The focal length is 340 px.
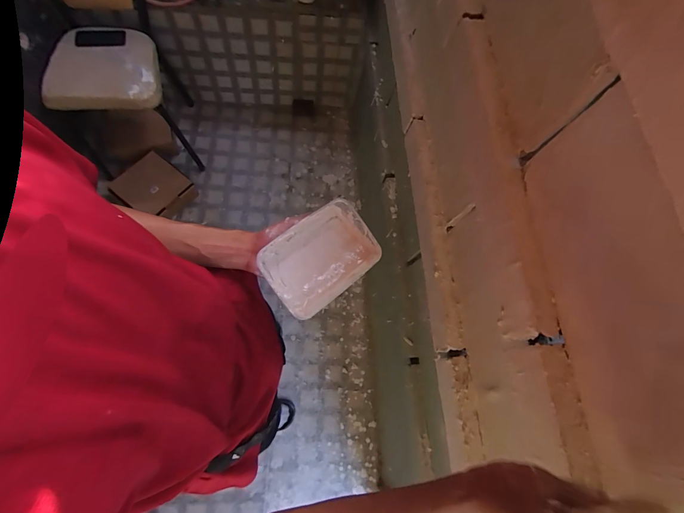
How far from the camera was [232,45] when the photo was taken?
1425 millimetres

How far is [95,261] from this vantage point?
233 mm

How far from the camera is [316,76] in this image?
1611mm

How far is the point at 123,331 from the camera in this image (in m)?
0.251

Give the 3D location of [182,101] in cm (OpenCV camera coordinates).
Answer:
(-78.5, -76.1, 164.9)

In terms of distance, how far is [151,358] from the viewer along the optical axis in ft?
0.919

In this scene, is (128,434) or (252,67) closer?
(128,434)

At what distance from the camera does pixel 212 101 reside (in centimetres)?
172.1

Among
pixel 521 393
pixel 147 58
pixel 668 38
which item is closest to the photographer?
pixel 668 38

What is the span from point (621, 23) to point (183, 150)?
1.645 meters

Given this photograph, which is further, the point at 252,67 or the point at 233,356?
the point at 252,67

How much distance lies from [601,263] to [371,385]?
1.223 m

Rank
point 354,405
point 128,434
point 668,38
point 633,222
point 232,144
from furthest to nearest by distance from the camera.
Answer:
point 232,144, point 354,405, point 633,222, point 668,38, point 128,434

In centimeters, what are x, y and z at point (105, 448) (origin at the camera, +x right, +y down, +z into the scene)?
(-15.0, 12.2, 21.2)

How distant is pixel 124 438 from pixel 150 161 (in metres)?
1.503

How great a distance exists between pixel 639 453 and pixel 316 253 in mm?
451

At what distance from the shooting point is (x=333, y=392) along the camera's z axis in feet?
4.758

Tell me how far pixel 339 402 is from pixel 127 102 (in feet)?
4.563

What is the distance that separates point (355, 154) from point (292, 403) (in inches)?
50.73

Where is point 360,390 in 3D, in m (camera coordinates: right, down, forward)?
(0.082, 0.587, 1.469)

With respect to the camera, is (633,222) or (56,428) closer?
(56,428)

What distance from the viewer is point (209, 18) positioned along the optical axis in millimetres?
1296

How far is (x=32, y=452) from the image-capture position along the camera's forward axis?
0.564ft
